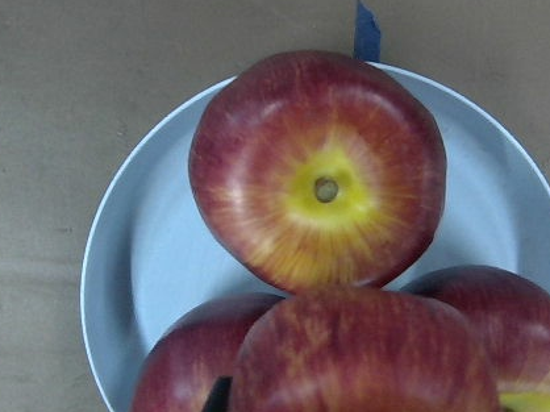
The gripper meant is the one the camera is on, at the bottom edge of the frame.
To point straight at the plate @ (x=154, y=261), the robot's hand shifts in its camera picture up.
In the gripper's forward direction, the gap from the tips to the plate measures 80 millimetres.
Relative to the gripper, the plate is on the left.
